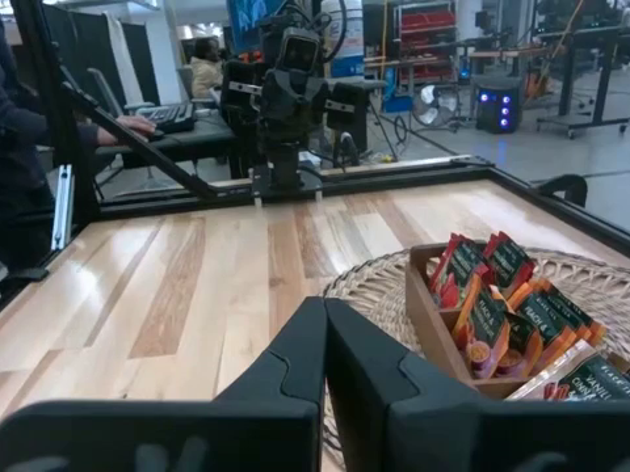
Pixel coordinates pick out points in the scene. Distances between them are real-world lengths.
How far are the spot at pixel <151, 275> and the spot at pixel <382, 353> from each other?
51 cm

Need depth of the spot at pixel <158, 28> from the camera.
407 cm

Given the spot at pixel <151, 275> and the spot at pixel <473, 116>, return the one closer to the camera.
the spot at pixel <151, 275>

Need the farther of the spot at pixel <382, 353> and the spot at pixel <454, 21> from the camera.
the spot at pixel <454, 21>

